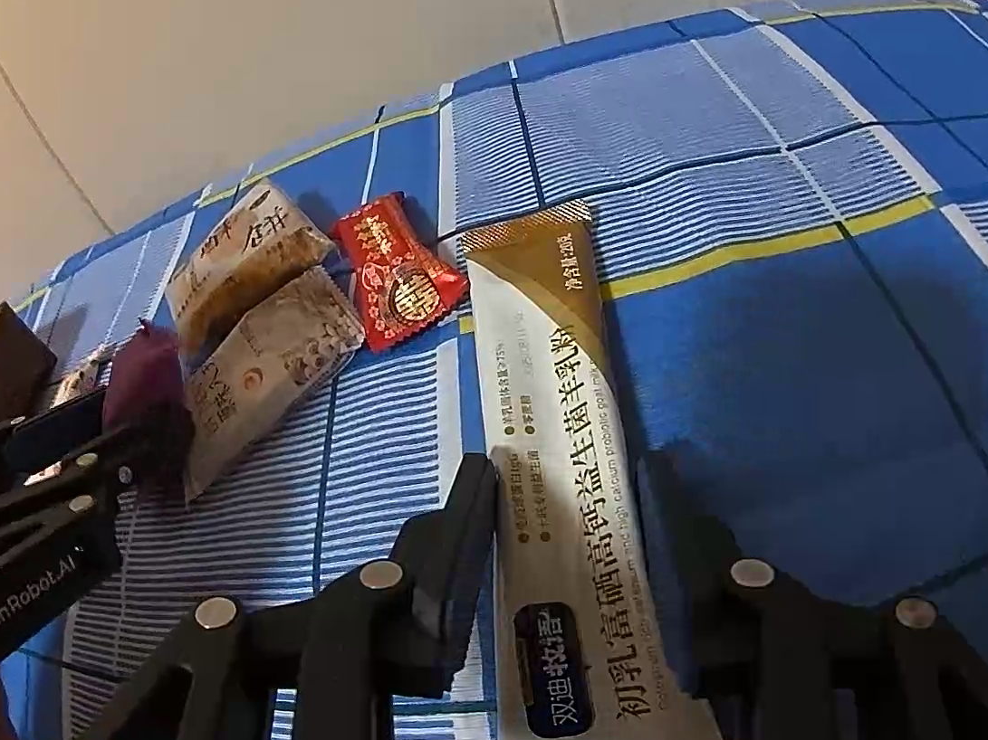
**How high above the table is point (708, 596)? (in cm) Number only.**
4.0

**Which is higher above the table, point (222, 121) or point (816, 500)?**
point (222, 121)

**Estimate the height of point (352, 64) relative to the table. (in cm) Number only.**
1.8

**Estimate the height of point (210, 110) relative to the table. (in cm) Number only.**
3.5

